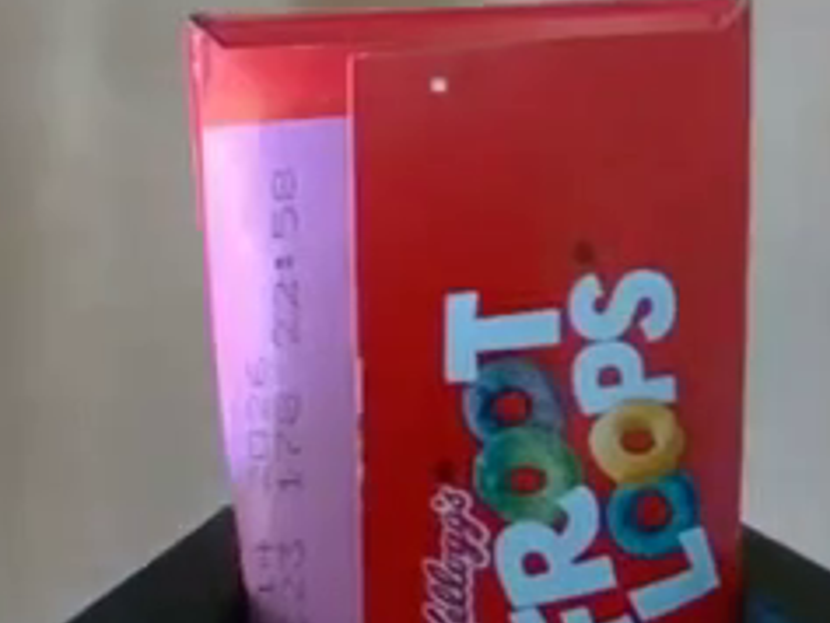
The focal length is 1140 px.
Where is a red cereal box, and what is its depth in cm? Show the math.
Position in the image: (478, 204)
Opposite edges: (233, 466), (740, 441)
Apparent span = sqrt((740 - 233)^2 + (466 - 441)^2) = 508 px
Real span: about 3.7 cm
Depth = focal length * real span / apparent span = 1140 * 3.7 / 508 = 8.3 cm
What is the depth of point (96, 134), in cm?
24.7
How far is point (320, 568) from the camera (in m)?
0.08
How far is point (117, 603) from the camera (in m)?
0.08
